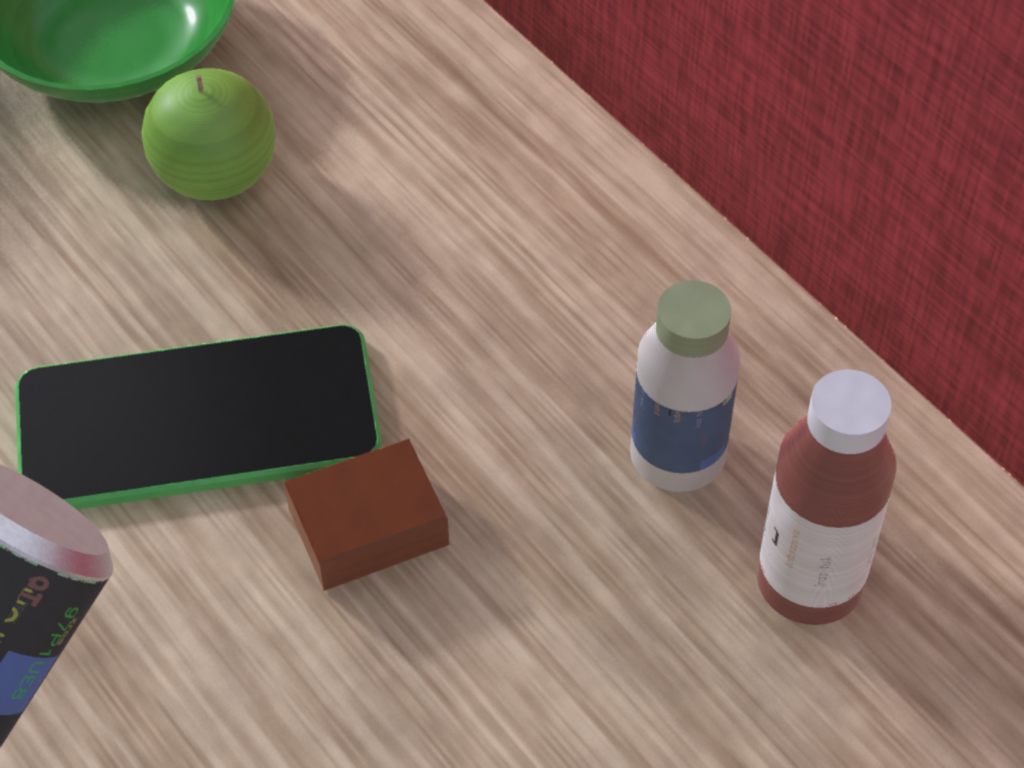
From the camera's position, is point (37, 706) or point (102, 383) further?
point (102, 383)

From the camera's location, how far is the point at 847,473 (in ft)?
2.512

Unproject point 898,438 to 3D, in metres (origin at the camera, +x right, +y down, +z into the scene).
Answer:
(0.174, 0.025, 0.904)

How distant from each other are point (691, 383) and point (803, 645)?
12.1 centimetres

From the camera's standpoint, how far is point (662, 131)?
136.6cm

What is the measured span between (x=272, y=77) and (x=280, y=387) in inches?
8.02

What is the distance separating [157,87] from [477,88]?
0.162 metres

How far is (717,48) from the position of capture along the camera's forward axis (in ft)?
4.118

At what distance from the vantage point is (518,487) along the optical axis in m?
0.890

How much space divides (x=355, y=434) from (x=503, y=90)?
0.229m

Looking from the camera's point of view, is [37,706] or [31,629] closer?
[31,629]

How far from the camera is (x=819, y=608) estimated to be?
2.748ft

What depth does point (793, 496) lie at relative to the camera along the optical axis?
784 mm

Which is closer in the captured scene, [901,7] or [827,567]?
[827,567]

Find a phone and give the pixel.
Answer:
(196, 416)

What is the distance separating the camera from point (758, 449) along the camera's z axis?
901 millimetres

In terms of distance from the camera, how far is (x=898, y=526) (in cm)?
87.7

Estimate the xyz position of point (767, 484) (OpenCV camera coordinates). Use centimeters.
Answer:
(11.3, 4.5, 89.0)
